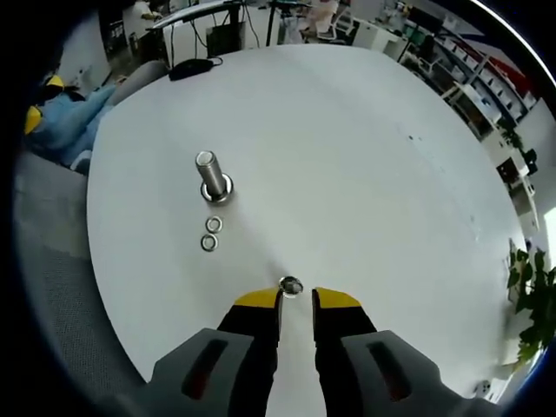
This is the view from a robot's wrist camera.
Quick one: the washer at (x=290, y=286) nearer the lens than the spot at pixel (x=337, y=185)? yes
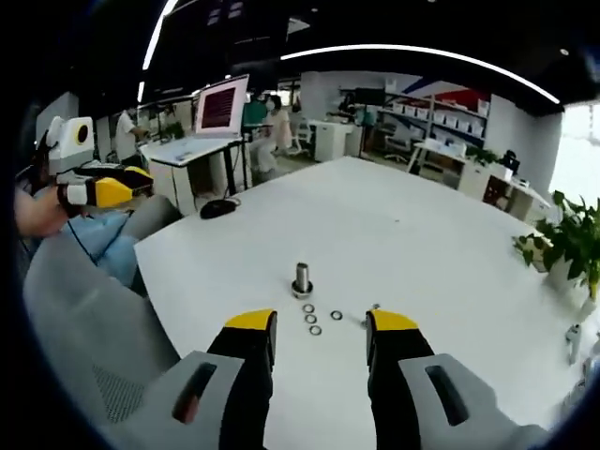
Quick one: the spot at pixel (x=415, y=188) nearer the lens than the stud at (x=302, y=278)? no
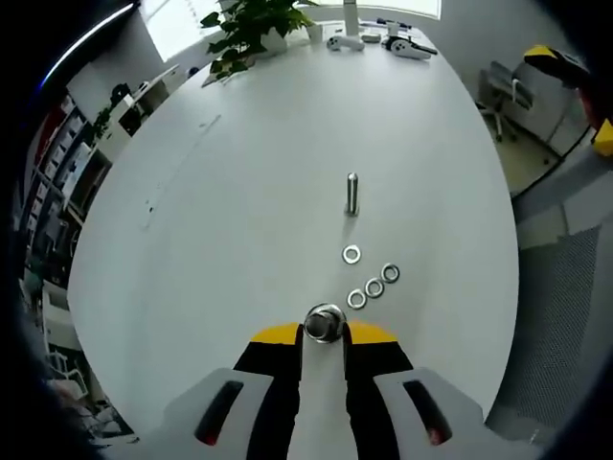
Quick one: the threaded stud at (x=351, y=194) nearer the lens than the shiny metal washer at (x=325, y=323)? no
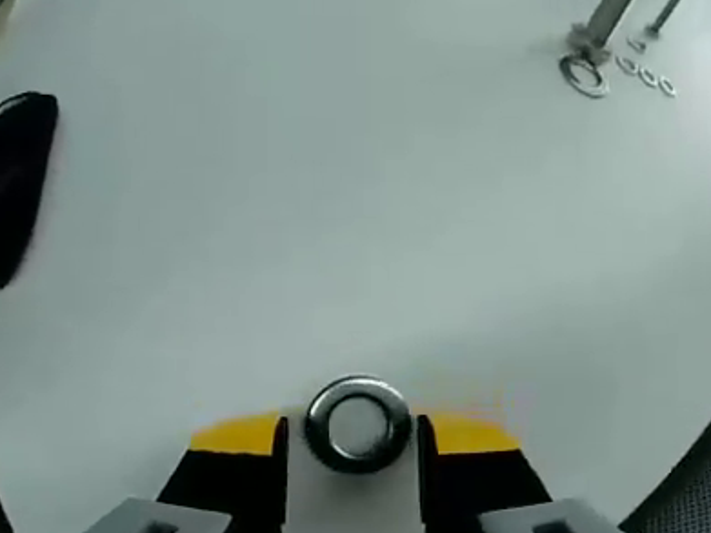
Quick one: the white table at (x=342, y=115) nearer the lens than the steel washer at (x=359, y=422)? no
